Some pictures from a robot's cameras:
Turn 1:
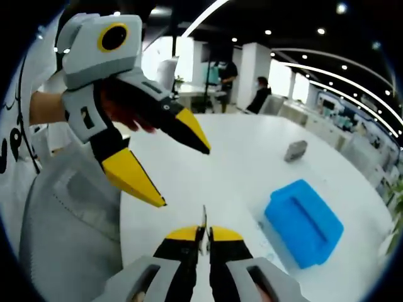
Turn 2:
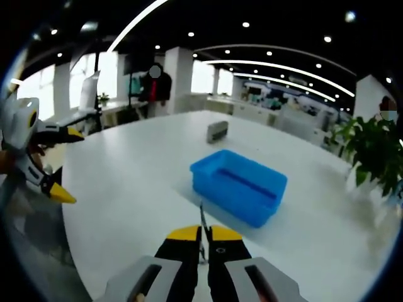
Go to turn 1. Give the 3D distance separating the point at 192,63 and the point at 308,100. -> It comes to 182.7 inches.
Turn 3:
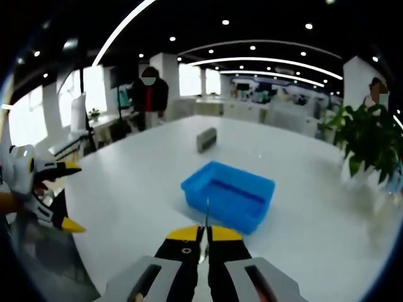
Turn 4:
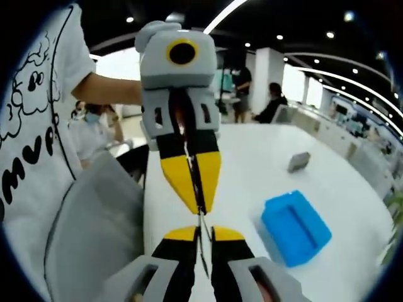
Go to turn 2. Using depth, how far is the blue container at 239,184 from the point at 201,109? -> Estimated: 75.8 inches.
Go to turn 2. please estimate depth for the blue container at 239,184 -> Roughly 11.5 inches from the viewpoint.
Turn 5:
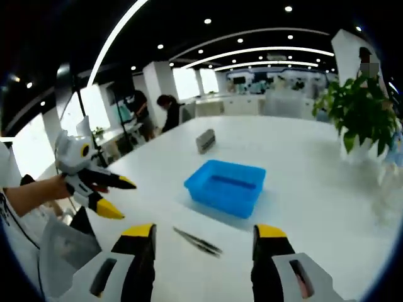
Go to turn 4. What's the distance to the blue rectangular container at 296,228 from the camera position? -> It's 9.4 inches away.
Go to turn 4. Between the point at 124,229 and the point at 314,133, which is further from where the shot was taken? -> It would be the point at 314,133.
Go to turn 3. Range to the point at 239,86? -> It's about 188.1 inches away.
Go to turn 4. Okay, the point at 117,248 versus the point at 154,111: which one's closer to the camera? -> Going with the point at 154,111.
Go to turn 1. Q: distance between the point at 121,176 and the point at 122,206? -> Approximately 8.2 inches.
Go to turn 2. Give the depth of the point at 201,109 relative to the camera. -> I'd say 78.8 inches.
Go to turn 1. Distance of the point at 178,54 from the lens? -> Roughly 125.4 inches from the viewpoint.
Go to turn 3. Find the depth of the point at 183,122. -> Close to 37.7 inches.
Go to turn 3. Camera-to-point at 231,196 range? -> 11.8 inches, roughly.
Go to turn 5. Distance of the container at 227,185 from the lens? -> Roughly 13.9 inches from the viewpoint.
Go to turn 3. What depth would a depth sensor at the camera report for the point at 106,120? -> Roughly 71.3 inches.
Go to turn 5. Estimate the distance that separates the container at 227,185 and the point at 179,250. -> It's about 8.2 inches.
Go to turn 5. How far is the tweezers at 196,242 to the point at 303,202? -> Somewhere around 10.0 inches.
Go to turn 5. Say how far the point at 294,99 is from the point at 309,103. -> About 34.9 inches.
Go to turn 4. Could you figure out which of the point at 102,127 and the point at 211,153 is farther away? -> The farther one is the point at 102,127.
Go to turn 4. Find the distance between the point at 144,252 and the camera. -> Looks like 7.9 inches.
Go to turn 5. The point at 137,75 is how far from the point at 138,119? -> Straight line: 114.9 inches.
